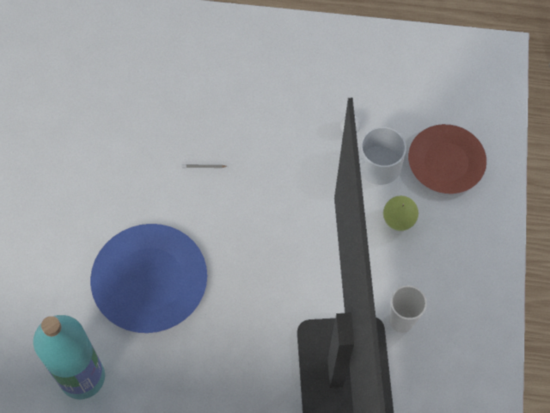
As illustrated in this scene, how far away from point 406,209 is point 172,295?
489 mm

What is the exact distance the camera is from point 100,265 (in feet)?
6.636

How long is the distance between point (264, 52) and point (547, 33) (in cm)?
118.9

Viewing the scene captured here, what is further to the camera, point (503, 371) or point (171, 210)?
point (171, 210)

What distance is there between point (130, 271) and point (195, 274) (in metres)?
0.130

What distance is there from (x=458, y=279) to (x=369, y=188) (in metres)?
0.262

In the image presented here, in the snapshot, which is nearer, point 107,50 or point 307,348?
point 307,348

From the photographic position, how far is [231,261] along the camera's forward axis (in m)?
2.041

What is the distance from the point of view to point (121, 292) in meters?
2.008

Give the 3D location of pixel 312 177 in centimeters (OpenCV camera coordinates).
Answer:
(7.7, -6.0, 212.1)

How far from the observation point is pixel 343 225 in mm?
1780

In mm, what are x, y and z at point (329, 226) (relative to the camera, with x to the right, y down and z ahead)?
(110, 41, 2075)

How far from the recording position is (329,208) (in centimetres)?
209.1

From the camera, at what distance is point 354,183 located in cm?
156.8

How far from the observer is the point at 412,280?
202.7 centimetres

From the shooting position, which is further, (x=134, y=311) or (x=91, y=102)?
(x=91, y=102)

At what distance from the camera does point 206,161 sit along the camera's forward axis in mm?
2135
